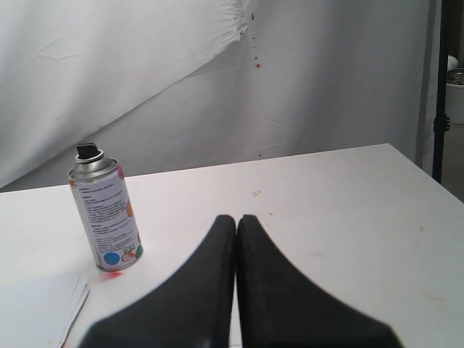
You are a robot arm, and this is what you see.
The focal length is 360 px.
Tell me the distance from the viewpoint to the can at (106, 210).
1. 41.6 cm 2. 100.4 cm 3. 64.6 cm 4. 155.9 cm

1.

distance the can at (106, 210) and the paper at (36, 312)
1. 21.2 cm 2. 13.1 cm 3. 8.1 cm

2.

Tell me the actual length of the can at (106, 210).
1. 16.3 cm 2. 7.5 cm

1.

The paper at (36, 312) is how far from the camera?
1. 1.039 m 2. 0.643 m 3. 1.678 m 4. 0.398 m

4.

